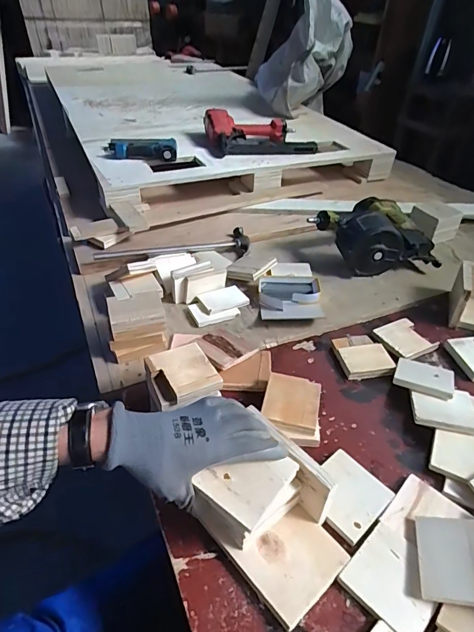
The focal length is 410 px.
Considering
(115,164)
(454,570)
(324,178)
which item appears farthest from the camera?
(324,178)

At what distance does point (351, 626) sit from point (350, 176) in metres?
1.18

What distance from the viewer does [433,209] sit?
105.2 centimetres

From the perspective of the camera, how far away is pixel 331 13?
138.0 cm

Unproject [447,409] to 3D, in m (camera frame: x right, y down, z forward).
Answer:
(0.314, 0.139, 0.613)

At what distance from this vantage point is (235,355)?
69.8 cm

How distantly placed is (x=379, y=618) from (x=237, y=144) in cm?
112.5

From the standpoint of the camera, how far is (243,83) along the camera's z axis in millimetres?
1757

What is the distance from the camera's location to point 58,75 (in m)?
1.80

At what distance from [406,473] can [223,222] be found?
73.1cm

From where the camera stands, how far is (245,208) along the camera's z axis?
109.3 cm

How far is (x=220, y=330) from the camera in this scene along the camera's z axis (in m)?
0.76

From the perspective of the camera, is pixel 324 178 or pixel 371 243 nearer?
pixel 371 243

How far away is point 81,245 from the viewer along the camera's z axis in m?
0.93

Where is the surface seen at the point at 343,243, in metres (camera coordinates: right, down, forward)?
(0.238, -0.162, 0.924)

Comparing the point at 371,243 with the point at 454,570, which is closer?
the point at 454,570

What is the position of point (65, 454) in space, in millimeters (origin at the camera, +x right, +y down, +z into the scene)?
(-161, 130, 385)

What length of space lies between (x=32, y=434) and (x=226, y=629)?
28.3cm

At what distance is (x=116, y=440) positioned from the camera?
0.39m

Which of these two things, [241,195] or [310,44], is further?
[310,44]

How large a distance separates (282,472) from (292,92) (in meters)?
1.42

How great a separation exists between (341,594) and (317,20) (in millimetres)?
1631

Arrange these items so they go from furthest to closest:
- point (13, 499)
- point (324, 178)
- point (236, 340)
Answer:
point (324, 178) > point (236, 340) > point (13, 499)
